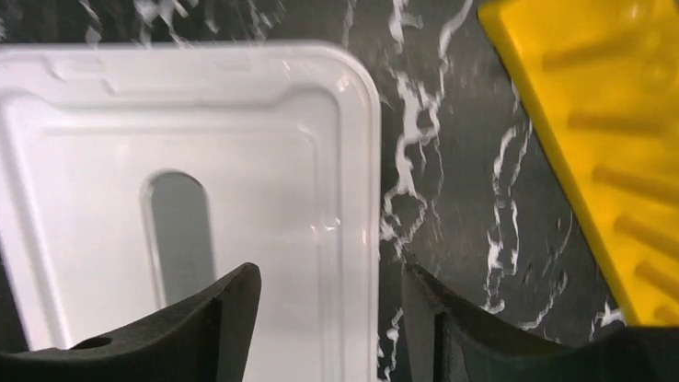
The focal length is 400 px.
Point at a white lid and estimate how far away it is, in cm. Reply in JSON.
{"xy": [95, 124], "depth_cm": 20.5}
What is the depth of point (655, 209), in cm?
20.6
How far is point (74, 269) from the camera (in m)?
0.230
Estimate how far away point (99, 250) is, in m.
0.227
